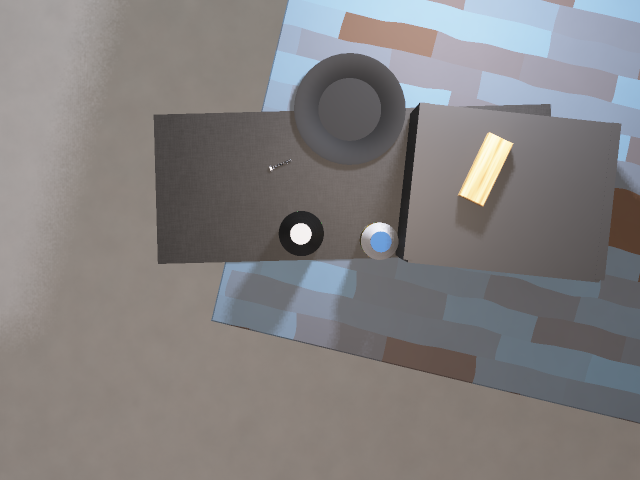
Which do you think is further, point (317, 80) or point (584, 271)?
point (317, 80)

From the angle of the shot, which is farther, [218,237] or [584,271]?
[218,237]

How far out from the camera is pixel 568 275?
86.27 inches

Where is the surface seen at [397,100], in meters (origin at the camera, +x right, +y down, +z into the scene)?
(0.117, -0.211, 2.414)

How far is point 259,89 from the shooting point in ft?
11.024

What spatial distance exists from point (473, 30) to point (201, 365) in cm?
120.9

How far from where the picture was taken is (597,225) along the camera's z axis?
219.0 cm

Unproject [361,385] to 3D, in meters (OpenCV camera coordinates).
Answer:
(0.088, 0.307, 3.370)

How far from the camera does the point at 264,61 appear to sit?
335.9 cm

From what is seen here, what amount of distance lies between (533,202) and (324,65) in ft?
1.379

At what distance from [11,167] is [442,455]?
1.094 metres

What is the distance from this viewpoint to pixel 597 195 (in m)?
2.190

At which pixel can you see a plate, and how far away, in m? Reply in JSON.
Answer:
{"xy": [349, 108], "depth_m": 2.423}

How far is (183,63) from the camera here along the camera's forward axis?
132.26 inches

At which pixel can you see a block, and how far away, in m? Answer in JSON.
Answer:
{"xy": [485, 169], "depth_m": 2.159}

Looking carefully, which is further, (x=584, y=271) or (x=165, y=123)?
(x=165, y=123)

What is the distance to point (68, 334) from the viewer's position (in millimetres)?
3368

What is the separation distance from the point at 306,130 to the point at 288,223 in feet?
0.619

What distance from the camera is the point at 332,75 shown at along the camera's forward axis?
2.417m
